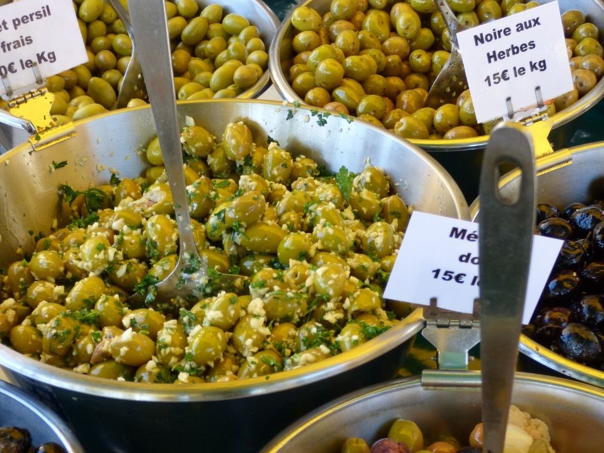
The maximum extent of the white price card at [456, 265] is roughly 0.087 m.
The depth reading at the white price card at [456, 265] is 0.616 m.
